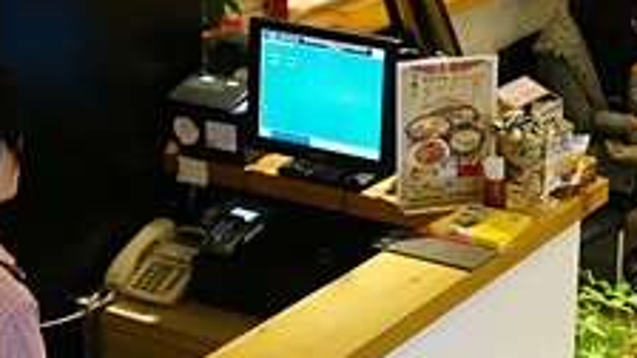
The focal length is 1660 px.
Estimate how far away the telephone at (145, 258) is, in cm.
338.7
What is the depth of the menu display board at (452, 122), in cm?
328.1
